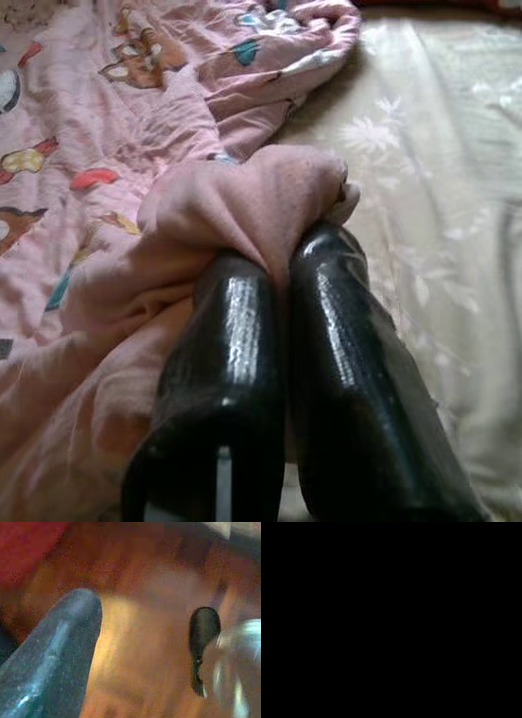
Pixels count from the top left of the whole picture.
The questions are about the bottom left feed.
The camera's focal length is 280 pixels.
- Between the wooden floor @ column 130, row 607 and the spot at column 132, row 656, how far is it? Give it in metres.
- Roughly 0.115 m in a straight line.
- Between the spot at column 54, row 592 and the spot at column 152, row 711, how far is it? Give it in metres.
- Roughly 0.367 m in a straight line.
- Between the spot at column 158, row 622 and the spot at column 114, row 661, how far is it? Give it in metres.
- Roughly 0.138 m in a straight line.
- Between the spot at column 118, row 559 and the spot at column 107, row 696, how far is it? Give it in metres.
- Roughly 0.323 m in a straight line.
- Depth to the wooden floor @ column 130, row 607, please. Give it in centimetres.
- I'd estimate 66.9 cm.
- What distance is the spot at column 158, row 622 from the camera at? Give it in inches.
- The camera is 25.9 in from the spot at column 158, row 622.
